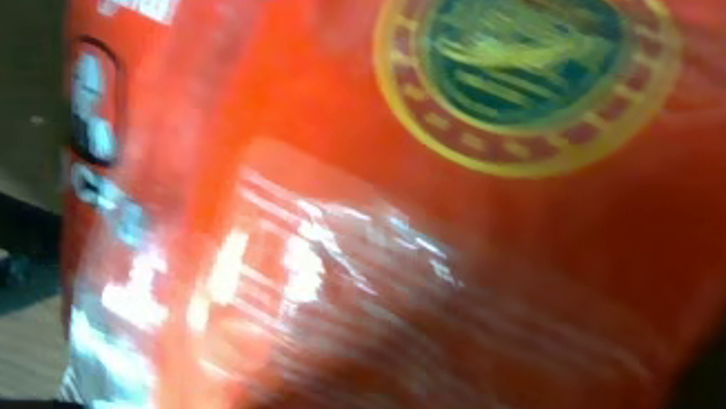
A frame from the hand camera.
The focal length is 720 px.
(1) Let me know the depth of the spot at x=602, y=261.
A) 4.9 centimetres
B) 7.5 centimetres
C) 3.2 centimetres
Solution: B) 7.5 centimetres
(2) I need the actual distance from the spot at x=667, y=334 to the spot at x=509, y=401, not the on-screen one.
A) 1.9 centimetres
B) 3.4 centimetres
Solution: A) 1.9 centimetres
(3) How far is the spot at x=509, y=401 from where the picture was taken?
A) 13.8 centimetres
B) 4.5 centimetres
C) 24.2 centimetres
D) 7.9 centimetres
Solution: D) 7.9 centimetres
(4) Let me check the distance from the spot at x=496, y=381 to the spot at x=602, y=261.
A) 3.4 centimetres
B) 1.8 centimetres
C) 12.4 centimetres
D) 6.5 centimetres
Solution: B) 1.8 centimetres
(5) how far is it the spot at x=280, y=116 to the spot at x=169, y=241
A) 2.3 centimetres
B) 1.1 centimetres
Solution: A) 2.3 centimetres
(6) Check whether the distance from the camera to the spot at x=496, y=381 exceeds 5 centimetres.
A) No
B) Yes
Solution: B) Yes
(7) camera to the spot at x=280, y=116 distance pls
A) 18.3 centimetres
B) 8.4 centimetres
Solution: B) 8.4 centimetres
